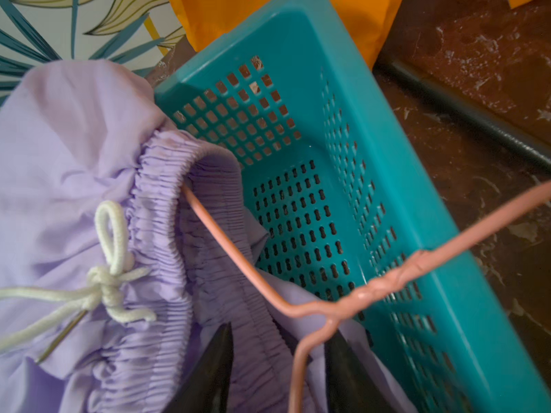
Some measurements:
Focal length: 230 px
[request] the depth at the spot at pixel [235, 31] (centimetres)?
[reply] 15 centimetres
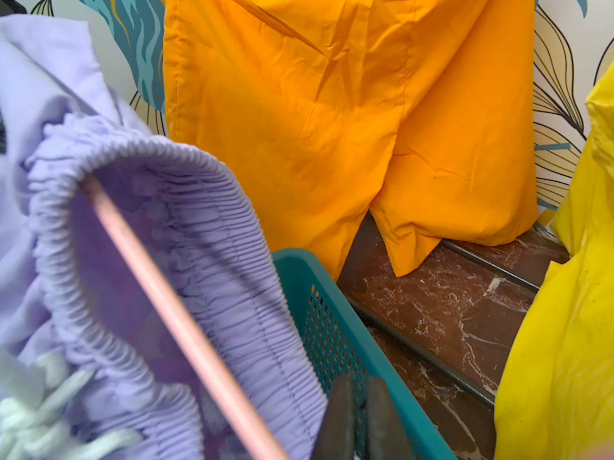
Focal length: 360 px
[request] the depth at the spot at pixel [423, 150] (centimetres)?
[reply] 50 centimetres
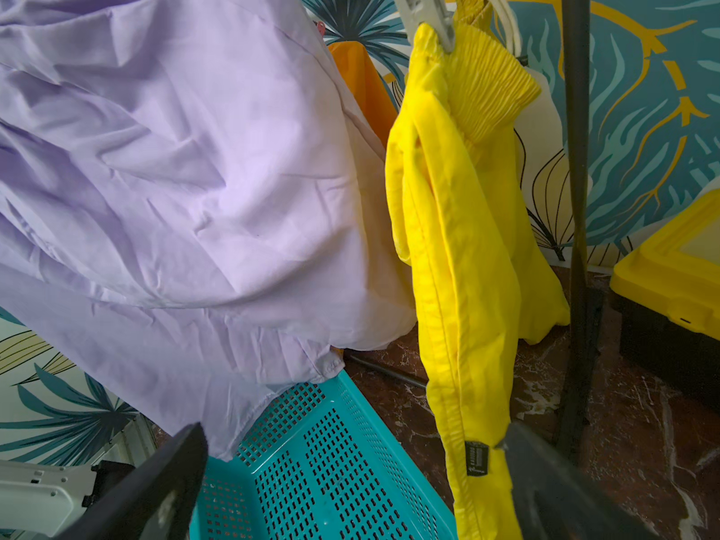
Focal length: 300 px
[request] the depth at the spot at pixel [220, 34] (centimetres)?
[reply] 19 centimetres
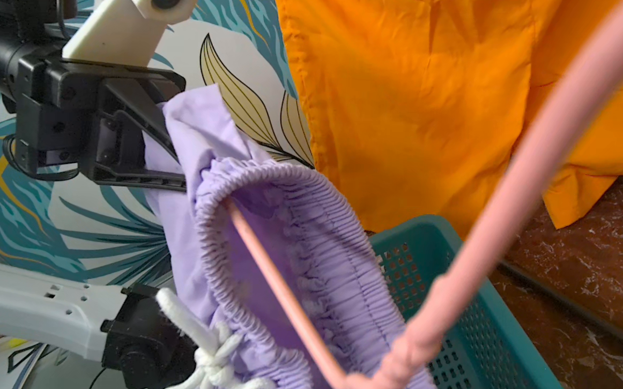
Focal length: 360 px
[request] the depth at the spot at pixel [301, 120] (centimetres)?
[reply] 74 centimetres
